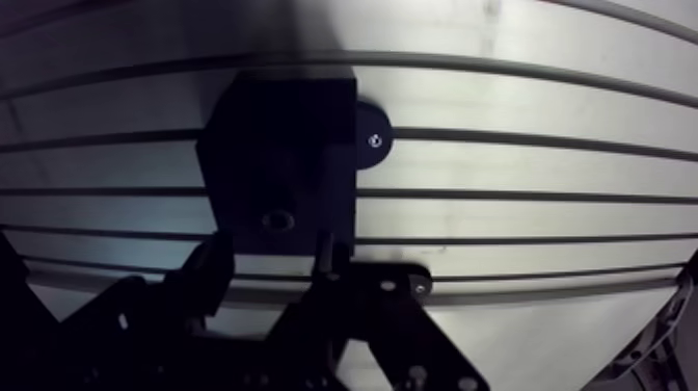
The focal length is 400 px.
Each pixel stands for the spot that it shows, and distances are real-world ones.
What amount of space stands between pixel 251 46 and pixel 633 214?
0.339 metres

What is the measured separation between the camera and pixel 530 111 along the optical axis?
0.762ft

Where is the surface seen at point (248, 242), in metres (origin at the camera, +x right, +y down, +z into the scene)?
(-0.052, 0.020, 0.211)

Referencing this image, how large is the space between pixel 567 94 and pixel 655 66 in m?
0.076

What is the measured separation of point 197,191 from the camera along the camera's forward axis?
287 millimetres

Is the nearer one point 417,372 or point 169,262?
point 417,372

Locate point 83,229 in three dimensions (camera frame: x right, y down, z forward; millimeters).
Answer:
(-248, 22, 319)

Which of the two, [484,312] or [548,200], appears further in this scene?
[484,312]

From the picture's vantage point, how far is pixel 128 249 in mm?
331

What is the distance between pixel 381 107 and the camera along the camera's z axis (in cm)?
23.6

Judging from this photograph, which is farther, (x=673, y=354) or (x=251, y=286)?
(x=673, y=354)

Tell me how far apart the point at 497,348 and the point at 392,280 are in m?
0.192

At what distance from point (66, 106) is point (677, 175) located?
19.54 inches

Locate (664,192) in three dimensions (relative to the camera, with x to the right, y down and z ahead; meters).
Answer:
(0.287, -0.012, 0.273)

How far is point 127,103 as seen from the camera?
23.1 cm

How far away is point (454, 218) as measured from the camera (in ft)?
0.975

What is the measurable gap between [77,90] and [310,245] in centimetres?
19.5

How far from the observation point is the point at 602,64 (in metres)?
0.204

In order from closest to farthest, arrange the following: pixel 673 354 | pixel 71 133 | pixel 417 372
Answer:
pixel 417 372 < pixel 71 133 < pixel 673 354

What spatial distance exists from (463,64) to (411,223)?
12.8 cm

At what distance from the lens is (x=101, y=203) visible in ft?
0.960

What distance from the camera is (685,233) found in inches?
12.12

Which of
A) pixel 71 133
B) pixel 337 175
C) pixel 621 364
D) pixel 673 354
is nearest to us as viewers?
pixel 337 175
